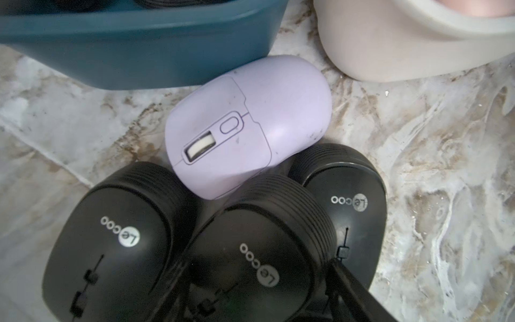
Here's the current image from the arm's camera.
If the arm swaps the places of the matte black mouse at pixel column 127, row 229 and the lavender oval mouse at pixel column 256, row 115, which way does the matte black mouse at pixel column 127, row 229 travel in the image, left or right? right
Do you disagree or agree: the gripper isn't to the right of the matte black mouse at pixel column 127, row 229 in the wrist camera image. disagree
After flipping this image so top swaps with bottom, is the white bin at pixel column 389, row 40 on the right or left? right
Someone facing the camera is told to glance toward the white bin at pixel column 389, row 40. With 12 o'clock straight ahead, should they glance nearer 3 o'clock or 9 o'clock? 9 o'clock
